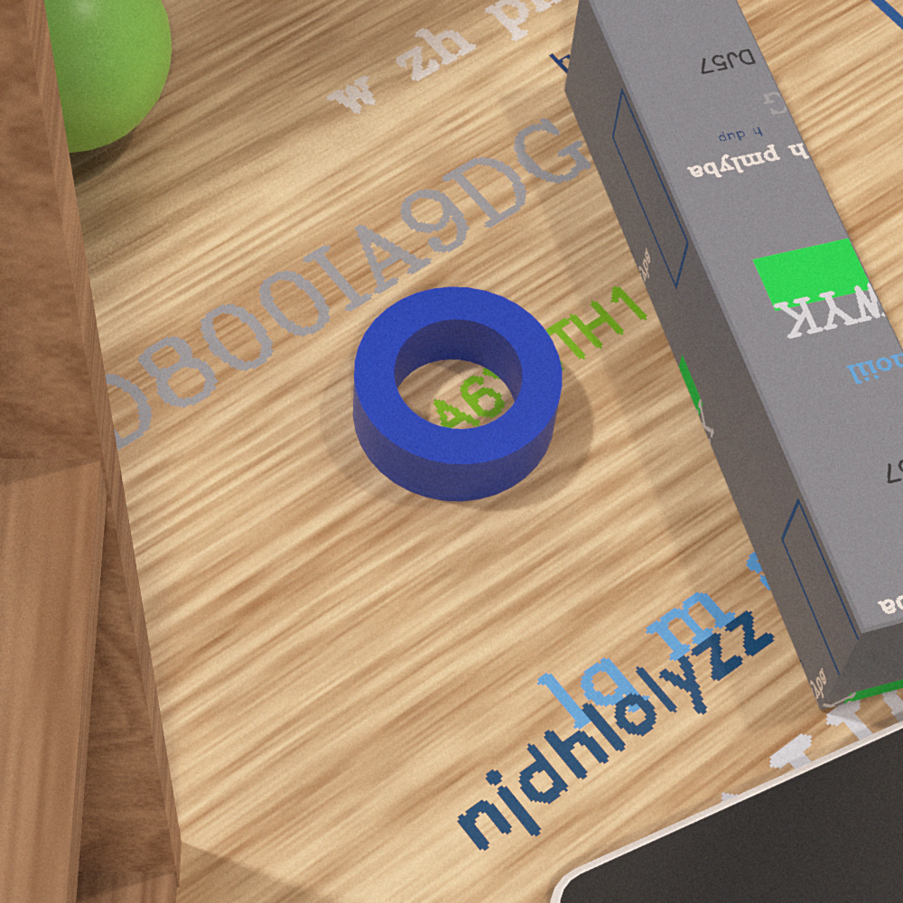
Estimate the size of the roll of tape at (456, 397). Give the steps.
True size ≈ 5.5 cm
Endpoints: (453, 501), (461, 287)
Apparent size = √((461 − 453)² + (501 − 287)²) = 214 px
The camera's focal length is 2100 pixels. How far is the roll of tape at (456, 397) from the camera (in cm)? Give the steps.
Distance = focal length × true size ÷ apparent size = 2100 × 5.5 ÷ 214 = 54.0 cm
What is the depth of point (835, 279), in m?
0.509
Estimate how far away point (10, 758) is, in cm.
27.9
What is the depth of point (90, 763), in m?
0.406
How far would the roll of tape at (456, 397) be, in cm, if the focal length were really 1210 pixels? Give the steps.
Distance = focal length × true size ÷ apparent size = 1210 × 5.5 ÷ 214 = 31.1 cm
